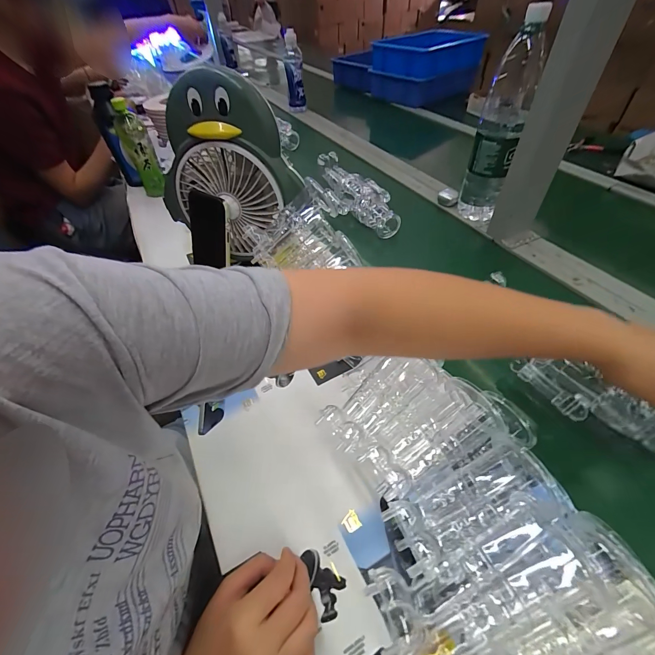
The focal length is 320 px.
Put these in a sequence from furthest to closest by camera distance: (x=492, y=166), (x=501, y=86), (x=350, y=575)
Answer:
(x=492, y=166), (x=501, y=86), (x=350, y=575)

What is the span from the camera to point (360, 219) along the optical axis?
705 mm

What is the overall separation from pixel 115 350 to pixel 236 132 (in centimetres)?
41.1

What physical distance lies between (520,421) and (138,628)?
1.208 ft

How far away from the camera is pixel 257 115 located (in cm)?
46.6

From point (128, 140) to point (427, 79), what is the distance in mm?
1117

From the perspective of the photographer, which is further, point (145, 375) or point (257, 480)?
point (257, 480)

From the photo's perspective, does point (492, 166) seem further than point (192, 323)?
Yes

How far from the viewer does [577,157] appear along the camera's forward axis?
895 mm

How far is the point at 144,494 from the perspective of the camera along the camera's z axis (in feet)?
0.75

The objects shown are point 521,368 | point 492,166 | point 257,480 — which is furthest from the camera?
point 492,166

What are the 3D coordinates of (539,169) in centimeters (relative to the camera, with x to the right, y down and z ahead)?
(38.4, -28.6, 58.3)

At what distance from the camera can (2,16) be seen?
77.5cm

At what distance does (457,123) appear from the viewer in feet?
4.00

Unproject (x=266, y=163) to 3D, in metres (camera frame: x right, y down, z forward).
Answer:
(-0.095, -0.253, 0.498)

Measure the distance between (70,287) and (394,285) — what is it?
20.5 cm

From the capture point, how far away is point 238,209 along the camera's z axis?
53.7cm

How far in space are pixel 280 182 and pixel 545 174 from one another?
1.583 ft

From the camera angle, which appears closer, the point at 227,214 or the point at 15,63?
the point at 227,214

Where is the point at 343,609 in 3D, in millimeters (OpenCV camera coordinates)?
(14, 255, 284)

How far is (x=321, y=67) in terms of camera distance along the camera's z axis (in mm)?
1835

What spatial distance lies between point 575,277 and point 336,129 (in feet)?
3.10

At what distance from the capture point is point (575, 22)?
0.41 m
